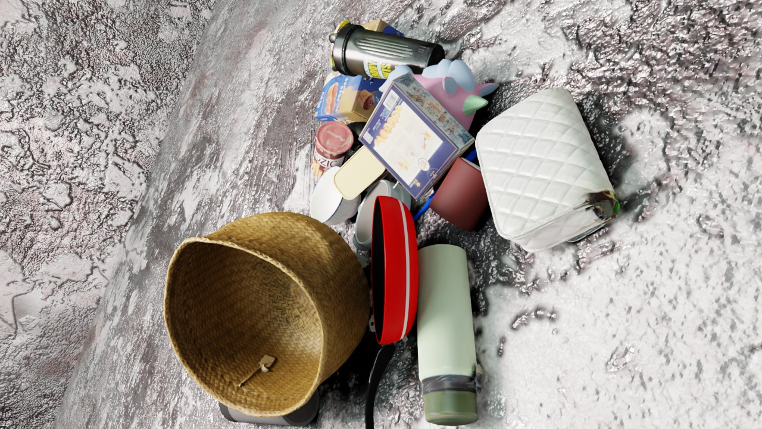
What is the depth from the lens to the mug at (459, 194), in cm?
79.8
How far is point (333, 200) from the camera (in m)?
1.035
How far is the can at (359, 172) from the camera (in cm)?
97.5
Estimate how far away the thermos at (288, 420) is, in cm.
103.0
